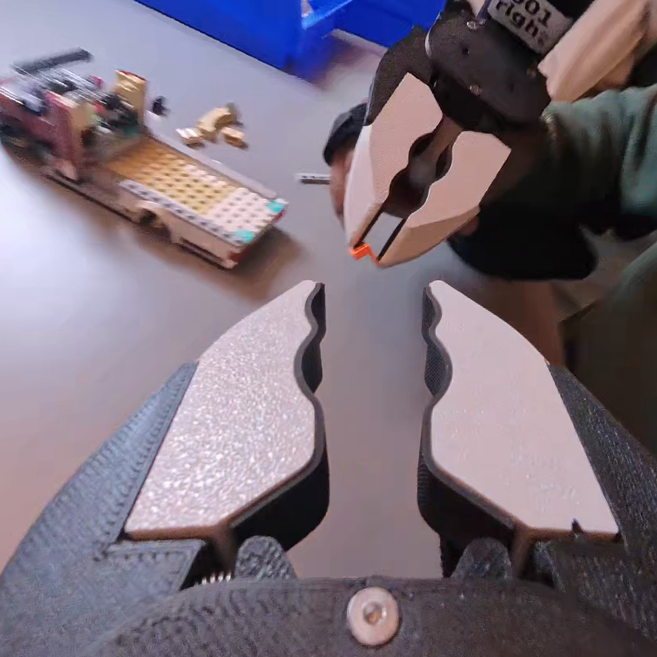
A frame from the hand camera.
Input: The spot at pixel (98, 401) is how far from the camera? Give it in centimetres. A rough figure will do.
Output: 22 centimetres.
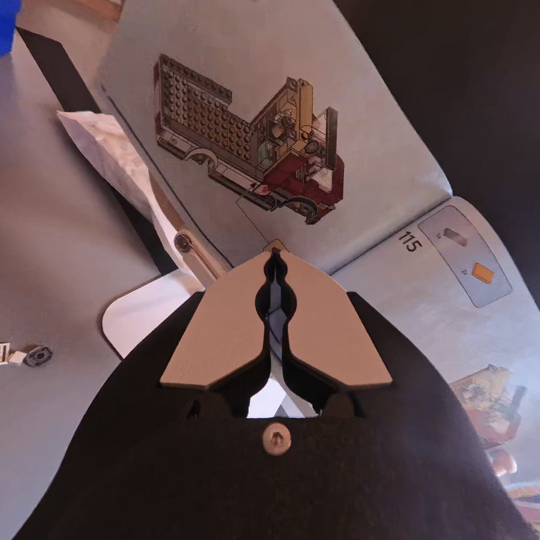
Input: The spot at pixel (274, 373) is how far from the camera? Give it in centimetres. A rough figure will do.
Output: 15 centimetres.
